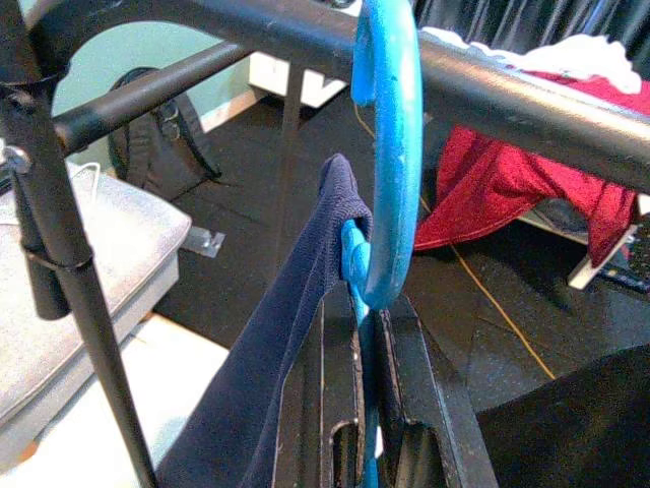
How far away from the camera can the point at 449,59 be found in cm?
10.1

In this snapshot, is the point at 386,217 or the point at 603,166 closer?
the point at 386,217

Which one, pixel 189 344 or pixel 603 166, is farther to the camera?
pixel 189 344

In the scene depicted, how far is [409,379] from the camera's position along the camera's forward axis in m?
0.070

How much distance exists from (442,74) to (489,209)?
1.179 m

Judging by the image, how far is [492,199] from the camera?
46.49 inches

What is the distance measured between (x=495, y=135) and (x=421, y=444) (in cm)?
8.1

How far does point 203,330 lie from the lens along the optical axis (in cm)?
106.7

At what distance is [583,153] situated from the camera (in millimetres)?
106

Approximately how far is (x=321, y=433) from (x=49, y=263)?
0.179m

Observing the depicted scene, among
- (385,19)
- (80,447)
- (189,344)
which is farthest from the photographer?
(189,344)

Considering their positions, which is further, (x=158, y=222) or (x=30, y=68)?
(x=158, y=222)

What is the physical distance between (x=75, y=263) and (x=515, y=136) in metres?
0.190

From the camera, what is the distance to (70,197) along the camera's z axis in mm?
167

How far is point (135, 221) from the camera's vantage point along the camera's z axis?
820 mm

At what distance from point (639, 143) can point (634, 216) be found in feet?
3.908

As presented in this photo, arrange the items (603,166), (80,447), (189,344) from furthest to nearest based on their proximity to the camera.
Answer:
(189,344) → (80,447) → (603,166)

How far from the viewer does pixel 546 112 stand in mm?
102

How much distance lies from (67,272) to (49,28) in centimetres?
11.1

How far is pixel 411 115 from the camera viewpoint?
0.061 m

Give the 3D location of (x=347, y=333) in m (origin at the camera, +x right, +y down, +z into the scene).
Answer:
(0.004, 0.019, 0.078)

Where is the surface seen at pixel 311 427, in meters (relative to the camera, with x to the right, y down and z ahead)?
(-0.002, 0.030, 0.064)

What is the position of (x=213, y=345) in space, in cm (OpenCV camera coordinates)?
(-28.8, 28.1, 105.0)
